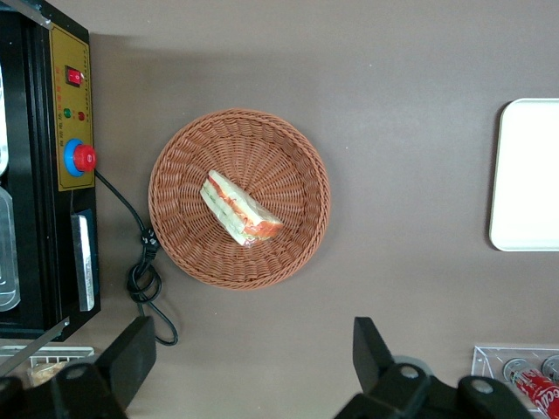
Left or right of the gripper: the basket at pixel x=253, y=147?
left
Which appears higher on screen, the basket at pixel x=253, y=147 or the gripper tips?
the basket at pixel x=253, y=147
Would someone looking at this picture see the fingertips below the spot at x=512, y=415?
no
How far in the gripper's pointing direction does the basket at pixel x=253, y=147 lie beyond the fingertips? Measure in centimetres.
roughly 42.7 cm
